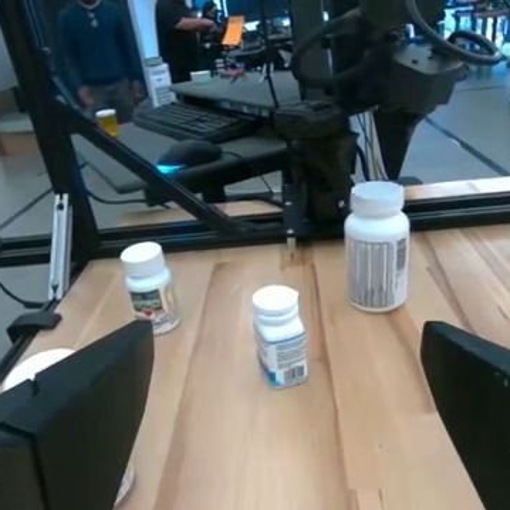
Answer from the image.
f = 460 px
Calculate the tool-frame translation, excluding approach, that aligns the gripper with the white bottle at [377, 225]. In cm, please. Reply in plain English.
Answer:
Aligning the claw with the white bottle at [377, 225] in gripper coordinates takes 11.4 cm right and 7.3 cm down.
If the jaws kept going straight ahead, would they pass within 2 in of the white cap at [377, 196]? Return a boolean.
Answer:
false
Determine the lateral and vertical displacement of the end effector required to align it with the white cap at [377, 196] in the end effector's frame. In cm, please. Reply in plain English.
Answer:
In the end effector's frame, pointing the fingers straight at the white cap at [377, 196] calls for a shift of 11.2 cm right and 4.5 cm down.
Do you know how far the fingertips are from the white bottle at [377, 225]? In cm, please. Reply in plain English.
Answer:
The white bottle at [377, 225] sits 36.7 cm from the gripper's fingertips.
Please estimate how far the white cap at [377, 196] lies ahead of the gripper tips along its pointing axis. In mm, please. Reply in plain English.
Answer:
The forward offset of the white cap at [377, 196] from the gripper's fingertips along the tool axis is 345 mm.
